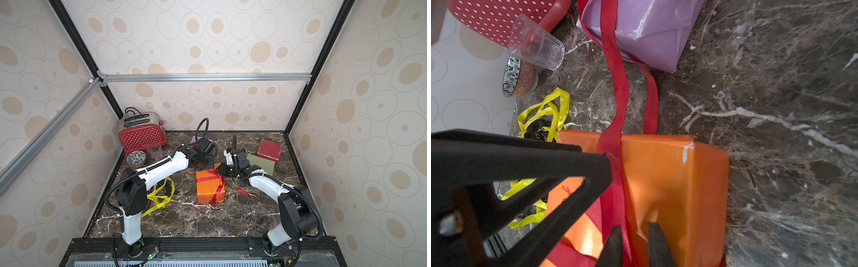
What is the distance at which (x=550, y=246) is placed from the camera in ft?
0.246

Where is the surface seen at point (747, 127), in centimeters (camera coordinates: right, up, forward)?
(10.1, 0.6, 17.7)

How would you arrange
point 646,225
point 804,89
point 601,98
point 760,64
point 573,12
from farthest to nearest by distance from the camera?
point 573,12
point 601,98
point 760,64
point 804,89
point 646,225

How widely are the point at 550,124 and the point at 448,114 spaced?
368mm

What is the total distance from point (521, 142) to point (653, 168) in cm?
8.9

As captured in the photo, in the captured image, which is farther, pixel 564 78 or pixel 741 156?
pixel 564 78

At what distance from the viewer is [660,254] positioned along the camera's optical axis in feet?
0.236

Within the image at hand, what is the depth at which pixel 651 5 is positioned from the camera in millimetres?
166

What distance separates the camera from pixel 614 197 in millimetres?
114

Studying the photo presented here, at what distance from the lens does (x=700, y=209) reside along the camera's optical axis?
100 mm

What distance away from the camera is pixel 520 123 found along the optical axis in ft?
1.514

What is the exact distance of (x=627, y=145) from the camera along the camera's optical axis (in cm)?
11.7

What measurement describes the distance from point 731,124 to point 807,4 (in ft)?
0.377

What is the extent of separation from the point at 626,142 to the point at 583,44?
322mm

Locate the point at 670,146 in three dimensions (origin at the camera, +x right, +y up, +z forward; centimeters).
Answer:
(1.4, -0.7, 9.9)

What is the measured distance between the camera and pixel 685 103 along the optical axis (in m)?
0.217

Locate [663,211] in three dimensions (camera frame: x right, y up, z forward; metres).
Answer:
(0.010, -0.040, 0.097)

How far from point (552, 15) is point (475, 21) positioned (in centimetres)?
19.1

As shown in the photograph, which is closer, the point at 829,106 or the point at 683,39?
the point at 829,106

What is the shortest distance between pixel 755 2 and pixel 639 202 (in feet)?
0.718

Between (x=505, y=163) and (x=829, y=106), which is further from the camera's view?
(x=829, y=106)

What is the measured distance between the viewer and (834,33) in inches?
6.00

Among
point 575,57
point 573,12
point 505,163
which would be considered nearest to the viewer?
point 505,163
